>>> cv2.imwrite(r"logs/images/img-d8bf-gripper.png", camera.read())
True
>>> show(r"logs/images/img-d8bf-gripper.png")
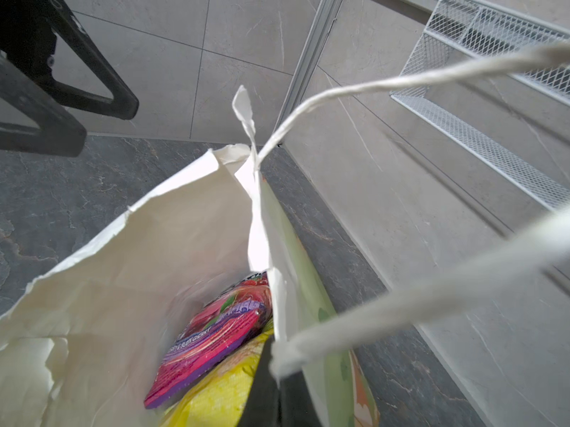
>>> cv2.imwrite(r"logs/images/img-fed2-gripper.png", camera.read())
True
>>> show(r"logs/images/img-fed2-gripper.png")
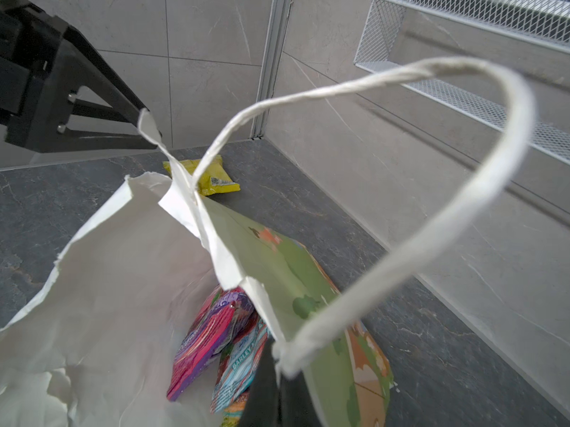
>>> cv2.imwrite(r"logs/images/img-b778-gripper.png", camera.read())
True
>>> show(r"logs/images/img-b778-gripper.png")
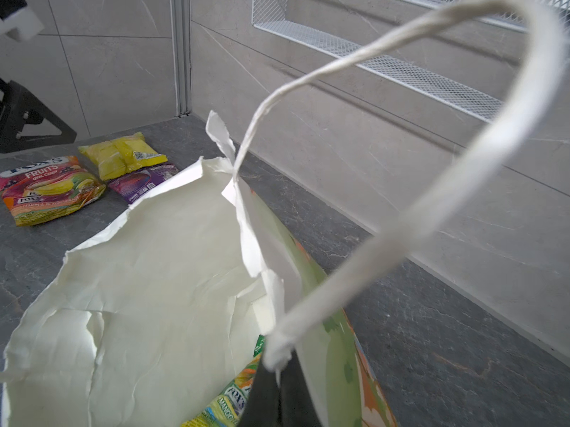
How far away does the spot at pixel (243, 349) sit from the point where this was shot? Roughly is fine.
Roughly 280 millimetres
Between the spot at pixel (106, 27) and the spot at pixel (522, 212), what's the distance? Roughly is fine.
Roughly 919 millimetres
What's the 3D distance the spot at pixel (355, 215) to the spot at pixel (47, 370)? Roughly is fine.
Roughly 560 millimetres
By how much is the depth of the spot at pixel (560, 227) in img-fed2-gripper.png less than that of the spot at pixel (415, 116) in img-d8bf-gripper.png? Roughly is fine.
120 millimetres
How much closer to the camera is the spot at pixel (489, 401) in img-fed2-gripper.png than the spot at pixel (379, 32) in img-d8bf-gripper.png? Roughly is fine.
163 millimetres
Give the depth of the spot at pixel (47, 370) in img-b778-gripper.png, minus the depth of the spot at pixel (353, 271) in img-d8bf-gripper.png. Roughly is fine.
-308 millimetres
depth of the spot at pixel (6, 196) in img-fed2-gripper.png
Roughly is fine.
Roughly 386 millimetres
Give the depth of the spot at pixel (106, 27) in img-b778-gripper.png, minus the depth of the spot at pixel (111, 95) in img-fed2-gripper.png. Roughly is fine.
380 millimetres
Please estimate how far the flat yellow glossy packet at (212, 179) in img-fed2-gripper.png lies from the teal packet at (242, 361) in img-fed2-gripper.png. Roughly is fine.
Roughly 345 millimetres
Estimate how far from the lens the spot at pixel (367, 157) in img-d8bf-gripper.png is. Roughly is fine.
Roughly 566 millimetres
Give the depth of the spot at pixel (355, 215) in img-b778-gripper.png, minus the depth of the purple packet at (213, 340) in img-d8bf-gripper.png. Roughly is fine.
407 millimetres
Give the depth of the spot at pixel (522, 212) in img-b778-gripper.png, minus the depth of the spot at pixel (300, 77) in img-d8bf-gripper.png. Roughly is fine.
-280 millimetres
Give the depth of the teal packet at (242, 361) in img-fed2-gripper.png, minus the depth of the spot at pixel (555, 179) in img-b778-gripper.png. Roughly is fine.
-159 millimetres
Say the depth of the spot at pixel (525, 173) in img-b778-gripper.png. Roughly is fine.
Roughly 388 millimetres
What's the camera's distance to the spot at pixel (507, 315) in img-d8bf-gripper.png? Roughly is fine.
Roughly 389 millimetres
